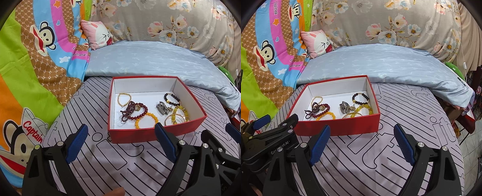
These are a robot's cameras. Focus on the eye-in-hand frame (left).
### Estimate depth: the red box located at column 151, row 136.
The camera is 0.169 metres from the red box located at column 151, row 136.

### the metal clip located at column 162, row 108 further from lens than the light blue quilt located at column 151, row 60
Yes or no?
No.

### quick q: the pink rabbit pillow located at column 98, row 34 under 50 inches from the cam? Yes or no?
Yes.

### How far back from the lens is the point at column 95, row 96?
The point at column 95, row 96 sits about 0.315 metres away.

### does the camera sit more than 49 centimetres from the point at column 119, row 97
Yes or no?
No.

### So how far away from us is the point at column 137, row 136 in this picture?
I'd say 0.165 metres.

